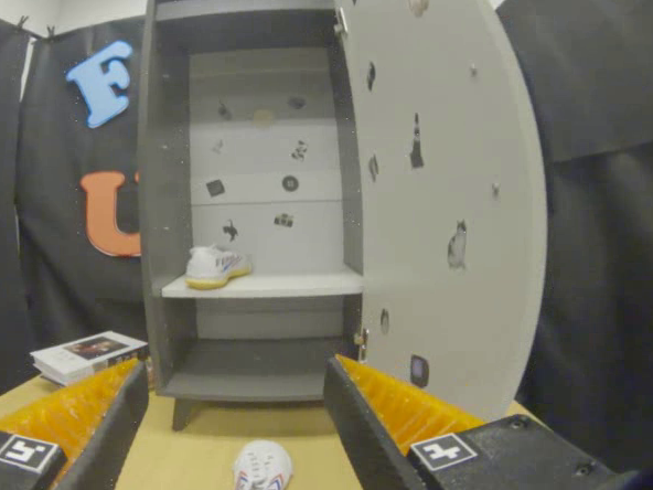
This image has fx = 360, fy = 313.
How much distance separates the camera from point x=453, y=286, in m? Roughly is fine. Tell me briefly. Approximately 0.31 metres.
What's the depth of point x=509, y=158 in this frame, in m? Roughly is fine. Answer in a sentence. Point x=509, y=158 sits about 0.22 metres away.
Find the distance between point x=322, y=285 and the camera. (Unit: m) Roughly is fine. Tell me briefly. Roughly 0.61 metres from the viewpoint.
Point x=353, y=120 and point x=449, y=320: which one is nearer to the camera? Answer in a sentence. Point x=449, y=320 sits closer.
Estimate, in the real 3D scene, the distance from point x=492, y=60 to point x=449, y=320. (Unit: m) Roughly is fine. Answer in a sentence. I get 0.24 metres.
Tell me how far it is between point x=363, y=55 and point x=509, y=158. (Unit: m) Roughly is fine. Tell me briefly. About 0.35 metres apart.
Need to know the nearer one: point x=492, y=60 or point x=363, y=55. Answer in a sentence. It's point x=492, y=60.
